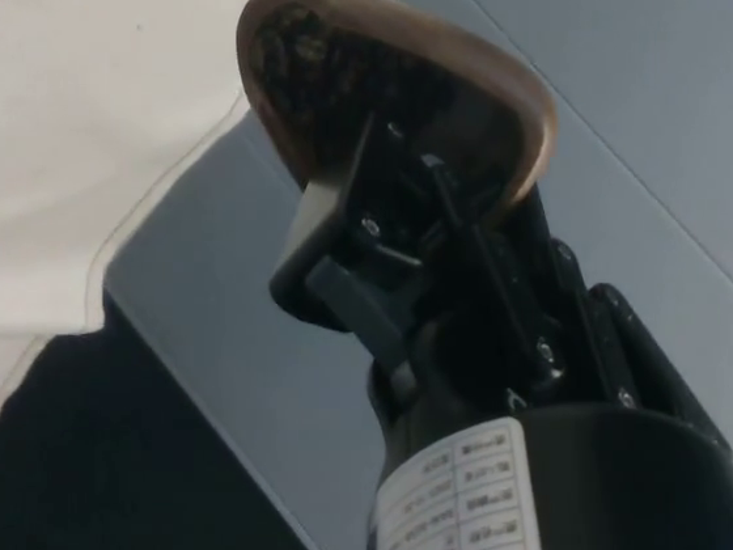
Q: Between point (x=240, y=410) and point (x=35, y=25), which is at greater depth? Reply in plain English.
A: Of point (x=240, y=410) and point (x=35, y=25), the one sitting further away is point (x=240, y=410).
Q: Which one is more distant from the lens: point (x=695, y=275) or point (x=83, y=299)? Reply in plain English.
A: For point (x=695, y=275) versus point (x=83, y=299), the deeper object is point (x=695, y=275).
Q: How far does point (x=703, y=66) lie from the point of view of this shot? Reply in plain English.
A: The estimated depth of point (x=703, y=66) from the camera is 1116 mm.
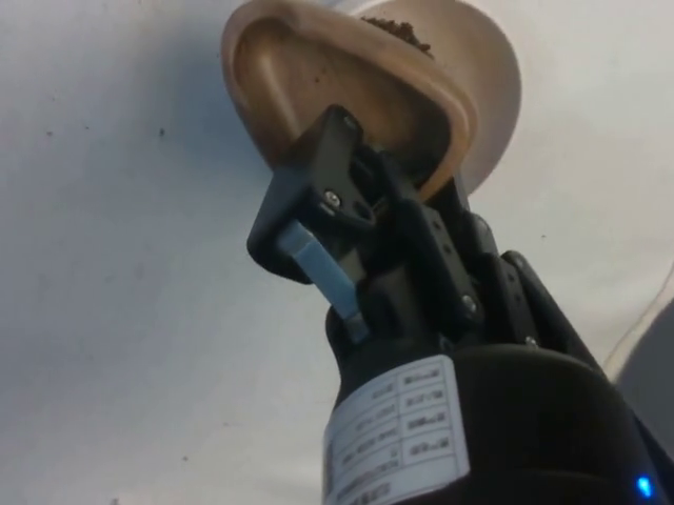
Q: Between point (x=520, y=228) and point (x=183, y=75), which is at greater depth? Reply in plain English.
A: Of point (x=520, y=228) and point (x=183, y=75), the one sitting further away is point (x=520, y=228).
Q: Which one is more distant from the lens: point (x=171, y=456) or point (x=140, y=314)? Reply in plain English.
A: For point (x=171, y=456) versus point (x=140, y=314), the deeper object is point (x=171, y=456).
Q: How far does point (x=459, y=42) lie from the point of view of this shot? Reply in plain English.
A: The estimated depth of point (x=459, y=42) from the camera is 293 mm.
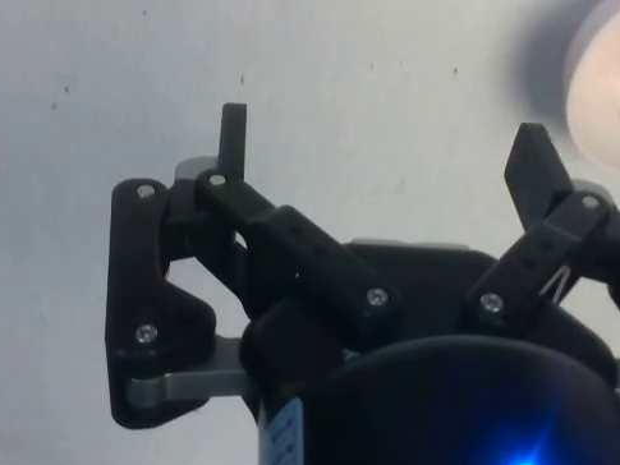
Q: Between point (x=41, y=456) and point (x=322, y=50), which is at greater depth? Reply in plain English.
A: Of point (x=41, y=456) and point (x=322, y=50), the one sitting further away is point (x=41, y=456).
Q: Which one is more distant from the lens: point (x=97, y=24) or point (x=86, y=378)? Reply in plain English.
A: For point (x=97, y=24) versus point (x=86, y=378), the deeper object is point (x=86, y=378).
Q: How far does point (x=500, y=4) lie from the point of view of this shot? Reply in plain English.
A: The estimated depth of point (x=500, y=4) from the camera is 445 mm.
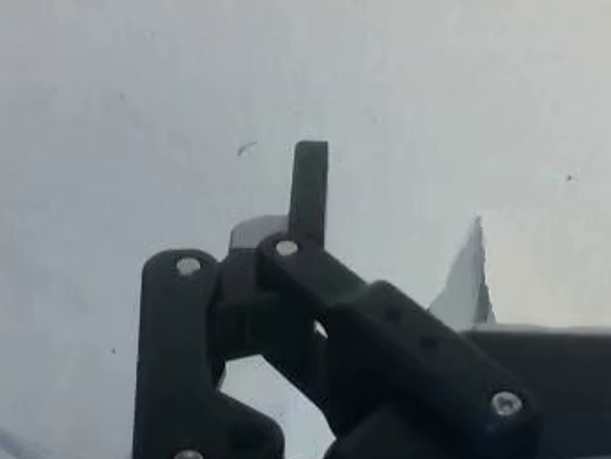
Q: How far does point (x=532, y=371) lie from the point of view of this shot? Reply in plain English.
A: The estimated depth of point (x=532, y=371) from the camera is 145 mm.
